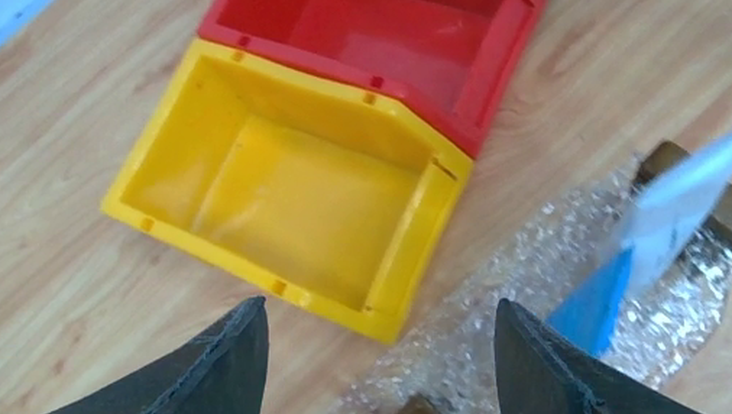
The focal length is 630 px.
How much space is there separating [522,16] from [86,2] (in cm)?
35.8

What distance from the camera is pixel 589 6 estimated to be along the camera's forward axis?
1.371 feet

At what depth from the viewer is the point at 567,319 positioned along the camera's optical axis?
238 millimetres

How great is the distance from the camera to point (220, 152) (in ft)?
1.437

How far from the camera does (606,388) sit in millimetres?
90

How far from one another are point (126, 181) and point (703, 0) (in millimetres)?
377

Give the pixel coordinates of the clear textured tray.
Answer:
[514,274]

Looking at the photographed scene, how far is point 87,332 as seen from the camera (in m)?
0.427

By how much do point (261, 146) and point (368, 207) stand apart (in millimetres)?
92

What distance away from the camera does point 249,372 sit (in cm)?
12.3

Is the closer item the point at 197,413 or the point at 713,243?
the point at 197,413

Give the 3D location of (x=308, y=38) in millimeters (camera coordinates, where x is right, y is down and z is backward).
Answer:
(-41, -121, -460)

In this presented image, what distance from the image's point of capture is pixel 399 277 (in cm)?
35.0

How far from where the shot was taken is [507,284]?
37.0 cm

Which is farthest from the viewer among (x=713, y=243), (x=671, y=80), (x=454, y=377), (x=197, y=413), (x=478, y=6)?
(x=478, y=6)

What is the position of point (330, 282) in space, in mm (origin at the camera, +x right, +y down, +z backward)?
(-22, 48, -396)

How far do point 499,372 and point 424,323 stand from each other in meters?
0.240

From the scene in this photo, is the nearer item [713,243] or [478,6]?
[713,243]
